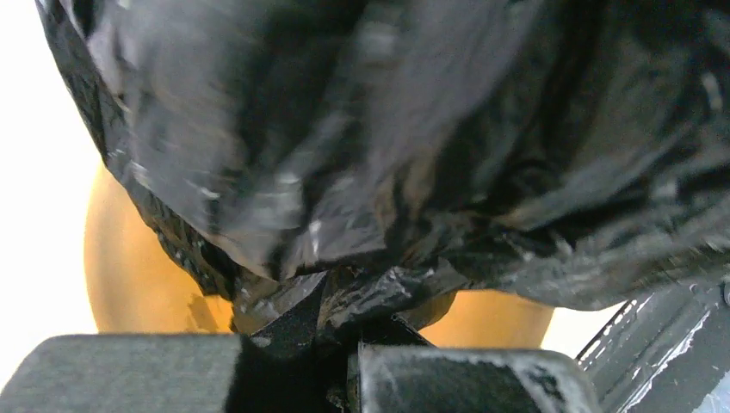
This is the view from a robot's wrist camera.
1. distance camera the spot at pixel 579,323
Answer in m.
0.402 metres
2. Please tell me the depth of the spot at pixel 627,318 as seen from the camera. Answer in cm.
40.1 centimetres
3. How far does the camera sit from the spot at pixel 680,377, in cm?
38.6 centimetres
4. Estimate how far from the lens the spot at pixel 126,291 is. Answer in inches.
7.3 inches
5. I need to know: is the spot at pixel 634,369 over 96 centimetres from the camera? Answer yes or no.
No
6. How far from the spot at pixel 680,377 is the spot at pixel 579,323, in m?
0.111 metres
